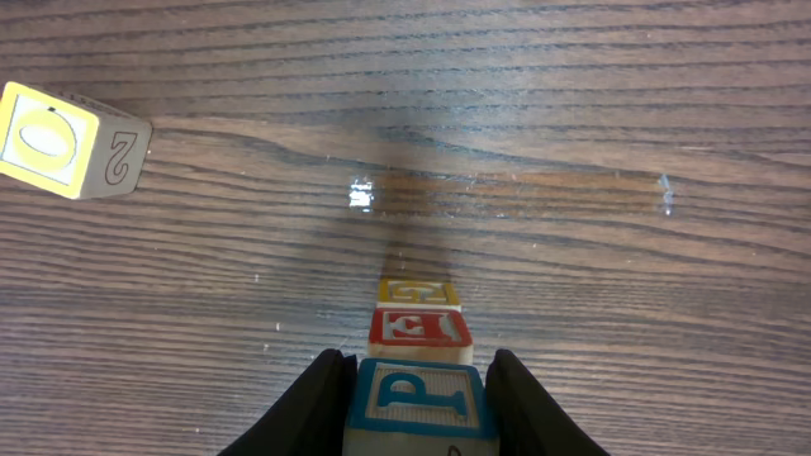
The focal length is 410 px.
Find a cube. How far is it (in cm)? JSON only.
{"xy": [418, 411], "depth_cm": 7.8}
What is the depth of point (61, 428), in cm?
18.1
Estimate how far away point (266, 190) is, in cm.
16.6
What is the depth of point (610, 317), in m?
0.18
